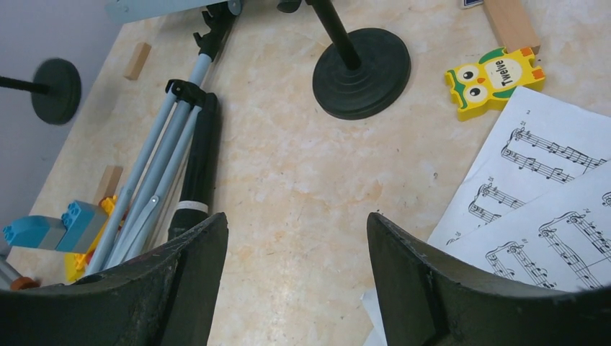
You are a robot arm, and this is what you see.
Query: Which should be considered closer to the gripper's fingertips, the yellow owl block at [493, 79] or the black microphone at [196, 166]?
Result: The yellow owl block.
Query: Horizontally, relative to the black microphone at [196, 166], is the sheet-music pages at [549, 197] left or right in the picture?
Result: Right.
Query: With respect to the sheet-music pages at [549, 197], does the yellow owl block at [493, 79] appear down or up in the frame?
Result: Up.
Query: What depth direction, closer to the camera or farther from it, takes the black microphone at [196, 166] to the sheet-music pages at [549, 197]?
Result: Closer.
